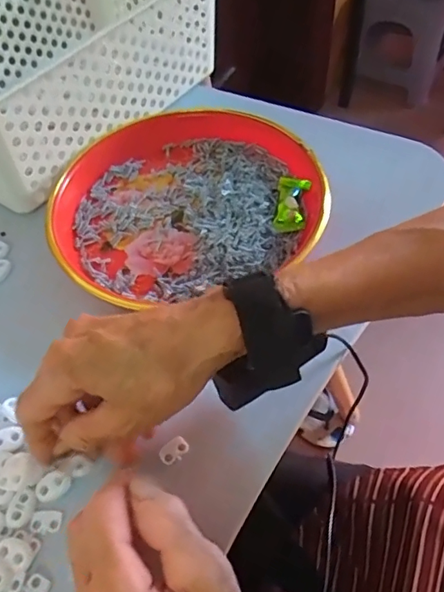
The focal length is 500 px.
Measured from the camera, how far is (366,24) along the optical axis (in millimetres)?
1588

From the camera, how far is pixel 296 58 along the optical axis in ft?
6.912

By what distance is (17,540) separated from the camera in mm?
275

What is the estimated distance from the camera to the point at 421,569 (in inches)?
15.01

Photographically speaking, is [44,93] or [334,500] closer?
[44,93]

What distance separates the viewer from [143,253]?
1.324 ft

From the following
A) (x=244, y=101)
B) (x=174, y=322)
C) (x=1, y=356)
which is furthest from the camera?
(x=244, y=101)

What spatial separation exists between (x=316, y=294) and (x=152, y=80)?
32.0 cm

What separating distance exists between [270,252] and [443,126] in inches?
61.77

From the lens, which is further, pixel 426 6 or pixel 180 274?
pixel 426 6

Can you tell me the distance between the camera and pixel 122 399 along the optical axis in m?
0.245

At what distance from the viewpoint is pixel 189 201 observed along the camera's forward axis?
42.8 cm

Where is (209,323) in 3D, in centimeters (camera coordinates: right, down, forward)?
(-0.6, 1.3, 24.2)

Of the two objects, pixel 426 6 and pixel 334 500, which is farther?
pixel 426 6

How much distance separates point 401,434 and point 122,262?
91.6 cm

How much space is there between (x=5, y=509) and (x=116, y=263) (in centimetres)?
19.1

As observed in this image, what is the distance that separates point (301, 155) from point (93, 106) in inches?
7.15

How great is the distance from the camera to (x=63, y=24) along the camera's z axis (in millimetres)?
572

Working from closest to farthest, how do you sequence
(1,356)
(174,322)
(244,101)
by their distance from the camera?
(174,322)
(1,356)
(244,101)

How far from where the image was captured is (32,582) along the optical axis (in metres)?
0.266

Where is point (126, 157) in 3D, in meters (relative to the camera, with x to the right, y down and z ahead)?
(-0.087, -0.126, 0.463)

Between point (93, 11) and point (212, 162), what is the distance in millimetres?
287

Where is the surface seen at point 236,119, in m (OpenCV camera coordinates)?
(0.013, -0.158, 0.457)
